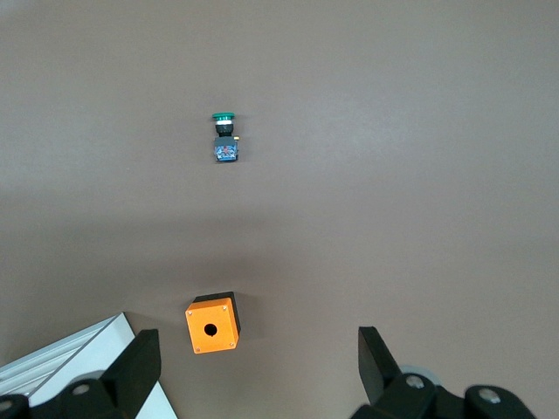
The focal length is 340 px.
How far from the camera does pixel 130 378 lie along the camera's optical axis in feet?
0.394

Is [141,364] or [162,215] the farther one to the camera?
[162,215]

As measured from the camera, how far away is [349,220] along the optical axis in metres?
0.595

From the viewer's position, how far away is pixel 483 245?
0.594 meters

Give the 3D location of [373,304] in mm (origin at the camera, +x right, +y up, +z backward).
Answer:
(167, -170, -615)

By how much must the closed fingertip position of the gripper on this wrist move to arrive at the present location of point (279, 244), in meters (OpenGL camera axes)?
(0.006, -0.001, -0.441)

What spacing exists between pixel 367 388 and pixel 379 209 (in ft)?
1.581

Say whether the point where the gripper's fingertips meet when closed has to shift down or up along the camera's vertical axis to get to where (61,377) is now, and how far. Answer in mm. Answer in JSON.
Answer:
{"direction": "down", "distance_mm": 160}

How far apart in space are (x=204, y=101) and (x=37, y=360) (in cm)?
52.4

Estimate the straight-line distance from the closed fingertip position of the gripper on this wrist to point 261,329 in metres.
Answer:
0.492

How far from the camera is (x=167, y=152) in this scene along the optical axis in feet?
1.928

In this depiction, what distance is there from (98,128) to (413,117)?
0.542m

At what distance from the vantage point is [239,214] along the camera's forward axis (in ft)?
1.966

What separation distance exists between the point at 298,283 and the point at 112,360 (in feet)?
1.092

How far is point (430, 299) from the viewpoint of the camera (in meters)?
0.611

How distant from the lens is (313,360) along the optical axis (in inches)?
24.95

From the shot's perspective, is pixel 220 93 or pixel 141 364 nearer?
pixel 141 364

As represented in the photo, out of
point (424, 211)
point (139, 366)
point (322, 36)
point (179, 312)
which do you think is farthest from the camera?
point (179, 312)

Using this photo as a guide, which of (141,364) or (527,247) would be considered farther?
(527,247)

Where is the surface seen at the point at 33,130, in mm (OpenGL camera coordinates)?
(-435, 141, -588)

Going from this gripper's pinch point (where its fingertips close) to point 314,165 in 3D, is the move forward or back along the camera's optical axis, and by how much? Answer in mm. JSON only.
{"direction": "forward", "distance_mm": 420}

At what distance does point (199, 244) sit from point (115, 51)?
358mm

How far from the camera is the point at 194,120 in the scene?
579 mm

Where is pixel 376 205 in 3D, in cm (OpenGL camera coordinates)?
(16.5, 0.9, -59.0)

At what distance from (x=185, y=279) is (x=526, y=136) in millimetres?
643

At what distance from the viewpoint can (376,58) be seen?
0.556 meters

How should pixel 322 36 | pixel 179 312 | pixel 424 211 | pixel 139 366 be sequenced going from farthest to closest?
pixel 179 312, pixel 424 211, pixel 322 36, pixel 139 366
